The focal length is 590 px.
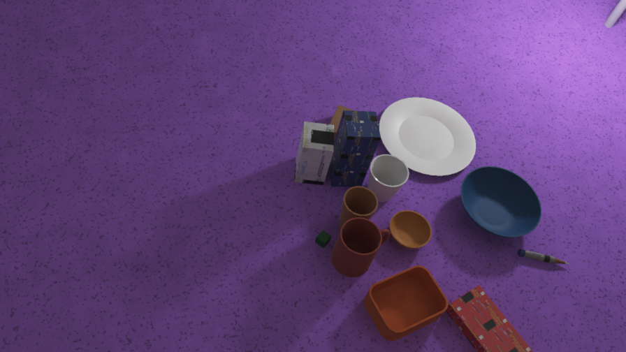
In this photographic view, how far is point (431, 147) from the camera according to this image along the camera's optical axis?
4.822ft

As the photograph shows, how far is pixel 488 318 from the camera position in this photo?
3.923ft

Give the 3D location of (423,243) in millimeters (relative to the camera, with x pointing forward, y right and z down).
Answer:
(1290, 242, 147)

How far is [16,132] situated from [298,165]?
2.070ft

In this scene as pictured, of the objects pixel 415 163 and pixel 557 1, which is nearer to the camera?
pixel 415 163

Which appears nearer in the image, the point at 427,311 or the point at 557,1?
the point at 427,311

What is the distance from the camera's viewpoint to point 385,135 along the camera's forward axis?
1.457 metres

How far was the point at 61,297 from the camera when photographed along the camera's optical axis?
111.6 cm

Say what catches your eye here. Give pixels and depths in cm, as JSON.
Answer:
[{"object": "bowl", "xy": [410, 229], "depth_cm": 132.2}, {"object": "cup", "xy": [358, 204], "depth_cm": 128.4}, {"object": "box", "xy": [353, 148], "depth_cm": 124.4}]

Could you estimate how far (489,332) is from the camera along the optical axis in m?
1.180

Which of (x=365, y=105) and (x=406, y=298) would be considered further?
(x=365, y=105)

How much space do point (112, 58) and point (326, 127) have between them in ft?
1.956

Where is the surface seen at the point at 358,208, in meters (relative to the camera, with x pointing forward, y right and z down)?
(1.293, 0.099, 0.071)

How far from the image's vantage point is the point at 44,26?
1.505 m

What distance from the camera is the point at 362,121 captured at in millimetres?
1239

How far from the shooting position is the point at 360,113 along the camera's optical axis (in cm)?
125.1

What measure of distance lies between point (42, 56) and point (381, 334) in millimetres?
1039

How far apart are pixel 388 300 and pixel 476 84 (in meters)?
0.724
